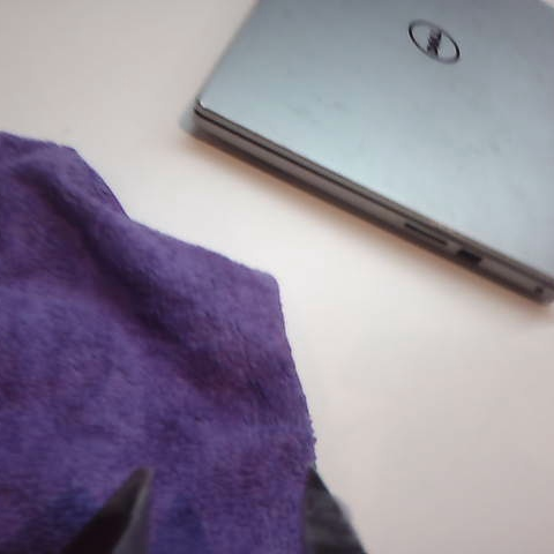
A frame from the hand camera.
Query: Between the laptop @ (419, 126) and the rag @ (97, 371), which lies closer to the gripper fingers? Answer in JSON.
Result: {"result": "rag"}
